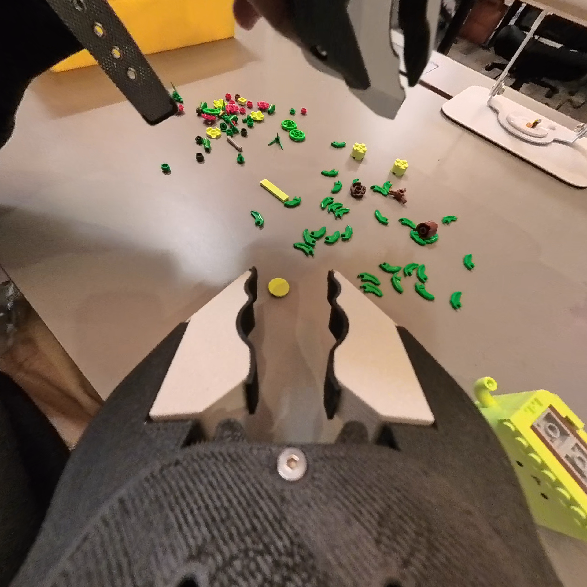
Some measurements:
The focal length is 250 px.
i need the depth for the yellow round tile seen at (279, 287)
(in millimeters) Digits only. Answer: 188
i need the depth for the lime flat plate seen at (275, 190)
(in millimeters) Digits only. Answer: 236
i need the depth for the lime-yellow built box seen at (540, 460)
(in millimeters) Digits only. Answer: 121
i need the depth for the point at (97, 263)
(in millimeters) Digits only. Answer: 178
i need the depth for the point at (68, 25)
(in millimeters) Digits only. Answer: 89
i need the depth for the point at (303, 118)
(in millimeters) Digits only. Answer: 310
